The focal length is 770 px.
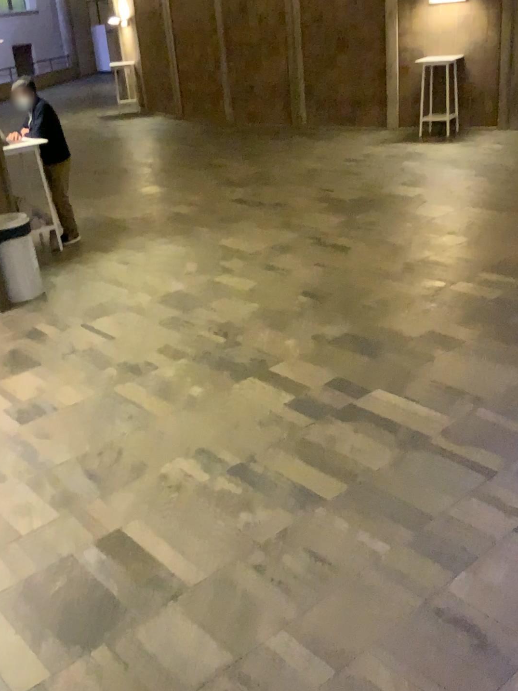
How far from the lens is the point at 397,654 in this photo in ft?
9.52

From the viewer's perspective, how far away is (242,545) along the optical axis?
11.7ft

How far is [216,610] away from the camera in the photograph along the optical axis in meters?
3.18

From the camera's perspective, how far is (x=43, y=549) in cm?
362

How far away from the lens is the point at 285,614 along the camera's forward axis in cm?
313

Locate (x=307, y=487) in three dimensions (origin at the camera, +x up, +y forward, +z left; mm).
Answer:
(-722, 3917, -244)

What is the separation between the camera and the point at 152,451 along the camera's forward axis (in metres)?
4.35

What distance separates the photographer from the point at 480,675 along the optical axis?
2.79 m

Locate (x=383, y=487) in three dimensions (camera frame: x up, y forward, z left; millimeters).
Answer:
(-710, 3858, -619)

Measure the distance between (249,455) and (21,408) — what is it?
1619 mm

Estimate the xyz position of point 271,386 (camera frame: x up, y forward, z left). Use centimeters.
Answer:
(-26, 493, -8)

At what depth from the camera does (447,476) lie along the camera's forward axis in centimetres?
389

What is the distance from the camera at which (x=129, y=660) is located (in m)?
2.97
